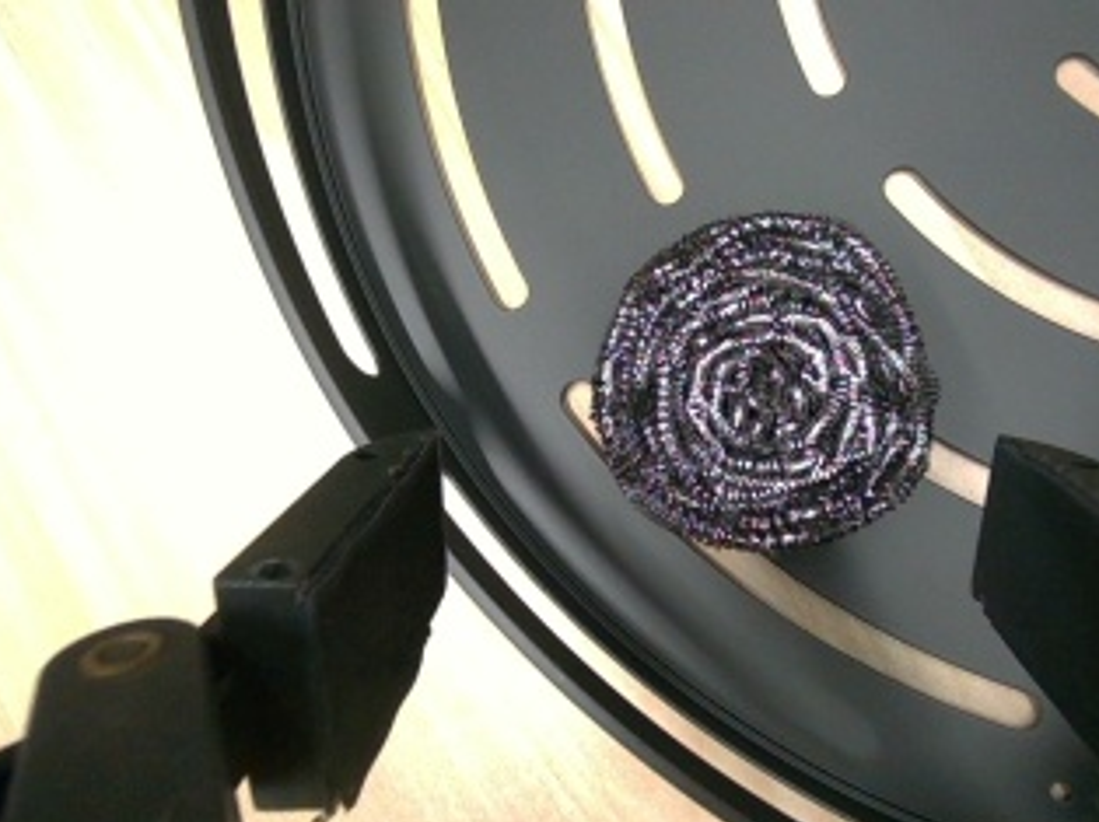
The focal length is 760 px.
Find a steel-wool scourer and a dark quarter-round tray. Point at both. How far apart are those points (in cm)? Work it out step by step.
Steel-wool scourer: pixel (764, 376), depth ~ 12.2 cm
Dark quarter-round tray: pixel (978, 106), depth ~ 15.4 cm
Offset in the image plane ~ 7.5 cm
Depth offset = 15.4 - 12.2 = 3.2 cm
Distance = sqrt(offset in the image plane**2 + depth offset**2) = sqrt(7.5**2 + 3.2**2) = 8.2 cm
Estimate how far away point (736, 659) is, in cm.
16.0
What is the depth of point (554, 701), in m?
0.167
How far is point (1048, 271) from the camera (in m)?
0.153
